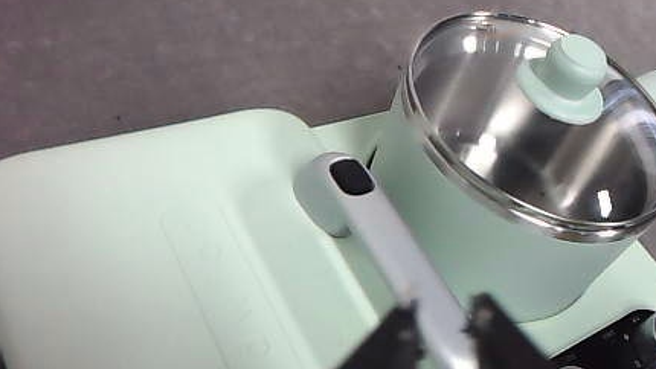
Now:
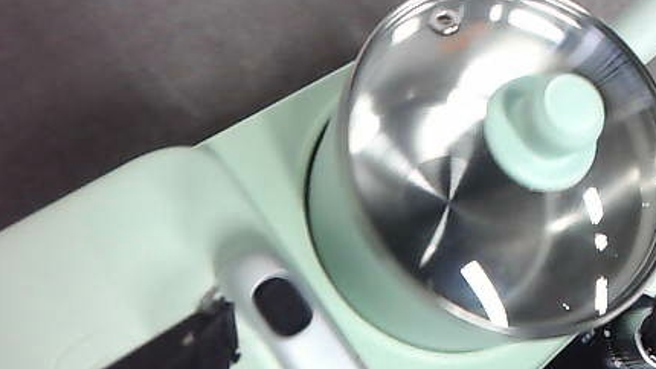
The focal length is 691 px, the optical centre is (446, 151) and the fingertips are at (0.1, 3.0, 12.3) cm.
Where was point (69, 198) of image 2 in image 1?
[189, 122]
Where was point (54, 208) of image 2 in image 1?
[174, 127]
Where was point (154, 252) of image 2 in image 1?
[249, 164]
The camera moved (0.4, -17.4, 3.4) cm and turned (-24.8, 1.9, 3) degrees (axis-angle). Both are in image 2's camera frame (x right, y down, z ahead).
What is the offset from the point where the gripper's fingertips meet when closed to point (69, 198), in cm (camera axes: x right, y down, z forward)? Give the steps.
Same point in image 1: (189, 122)
Lens distortion: small
With the camera's turn undone = (189, 122) rotated by (24.8, -1.9, -3) degrees = (120, -190)
Shift in y = -190 - 198 = -388 px
Pixels from centre = -190 - 151 = -341 px
Depth = (focal length * move down - pixels from centre * move ahead) / shift = (691 * (-17.4) - (-341) * 3.4) / (-388) = (-12023.4 - (-1159.4)) / (-388) = -10864 / (-388) = 28.0 cm
Right of the camera: about -15.1 cm
Down from the camera: about 1.9 cm
Offset = (right, down, depth) - fingertips = (-15.1, 1.9, 28.0) - (0.1, 3.0, 12.3) = (-15.2, -1.1, 15.7) cm
Between the fingers? no
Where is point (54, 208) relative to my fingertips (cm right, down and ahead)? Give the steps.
Same point in image 1: (174, 127)
Lens distortion: small
With the camera's turn undone = (174, 127) rotated by (24.8, -1.9, -3) degrees = (104, -183)
Shift in y = -183 - 208 = -391 px
Pixels from centre = -183 - 151 = -334 px
Depth = (focal length * move down - pixels from centre * move ahead) / shift = (691 * (-17.4) - (-334) * 3.4) / (-391) = (-12023.4 - (-1135.6)) / (-391) = -10887.8 / (-391) = 27.8 cm
Right of the camera = (x - centre x) * depth / focal length = (54 - 446) * 27.8 / 691 = -15.8 cm
Down from the camera = (y - centre y) * depth / focal length = (208 - 151) * 27.8 / 691 = 2.3 cm
Offset = (right, down, depth) - fingertips = (-15.8, 2.3, 27.8) - (0.1, 3.0, 12.3) = (-15.9, -0.7, 15.5) cm
Between the fingers? no
